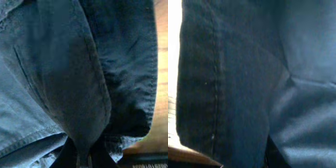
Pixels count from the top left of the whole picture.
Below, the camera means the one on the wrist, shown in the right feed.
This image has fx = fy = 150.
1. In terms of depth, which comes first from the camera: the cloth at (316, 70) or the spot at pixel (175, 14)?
the spot at pixel (175, 14)
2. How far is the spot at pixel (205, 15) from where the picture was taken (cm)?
12.5 centimeters
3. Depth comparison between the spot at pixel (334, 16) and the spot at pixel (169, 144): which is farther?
the spot at pixel (169, 144)
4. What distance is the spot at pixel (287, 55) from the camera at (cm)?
16.7 centimeters
